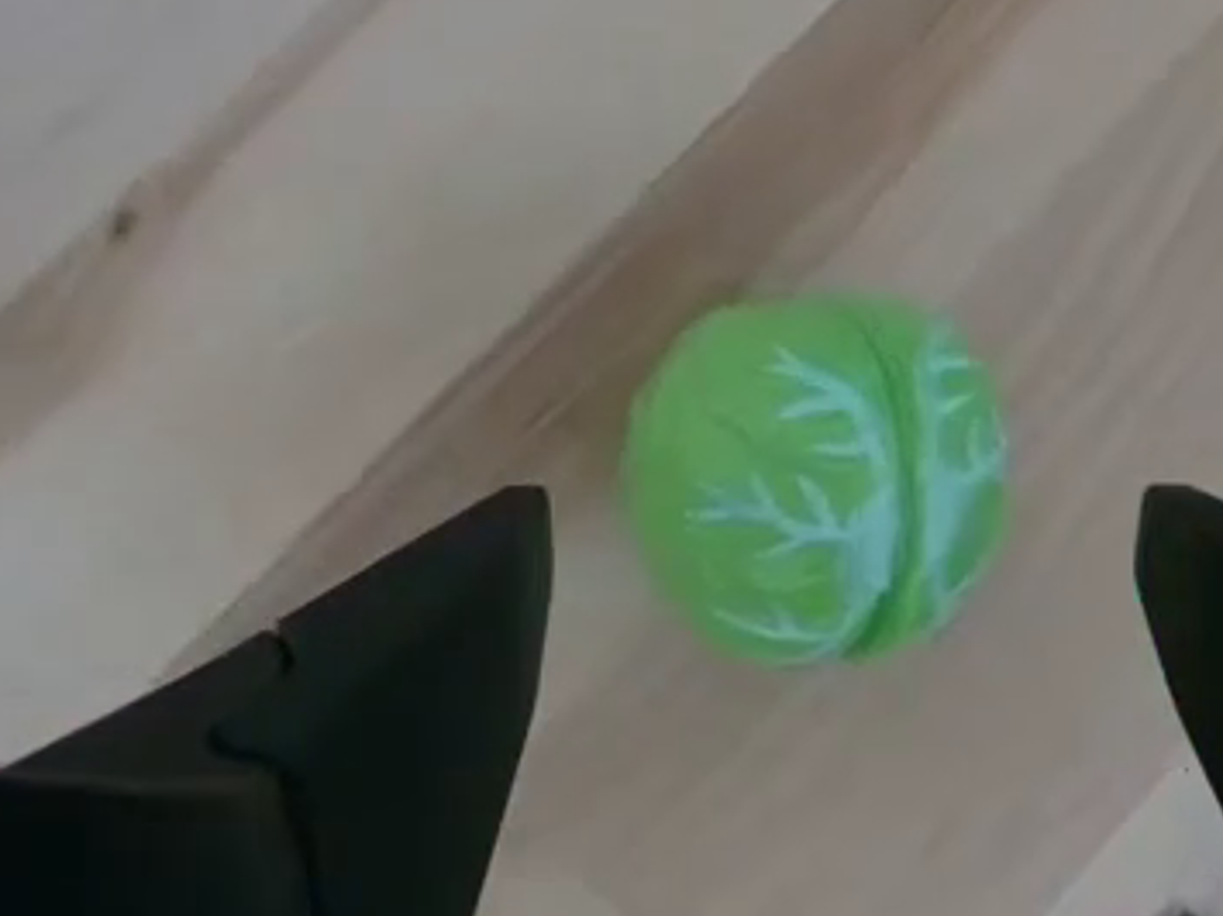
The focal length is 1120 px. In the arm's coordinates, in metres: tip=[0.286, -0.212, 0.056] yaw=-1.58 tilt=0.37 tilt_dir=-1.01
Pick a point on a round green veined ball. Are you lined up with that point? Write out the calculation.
Round green veined ball: at (811, 439)
Where the gripper would land: (780, 485)
Offset right in the image ≈ 0.004 m
Offset up in the image ≈ 0.006 m
Image right, in the arm's axes = (cos(yaw), sin(yaw)) = (cos(-1.58), sin(-1.58)) = (-0.009, -1.000)
Image up, in the arm's axes = (-sin(yaw), cos(yaw)) = (1.000, -0.009)
Move = offset right · image right + offset up · image up = 0.004 · (-0.009, -1.000) + 0.006 · (1.000, -0.009) = (0.006, -0.004) m
Target = tip + move = (0.286, -0.212) + (0.006, -0.004) = (0.292, -0.216) m
Distance to move = √(0.006² + (-0.004)²) = 0.007 m
Lined up (within 0.02 m)? 0.007 < 0.02, so yes
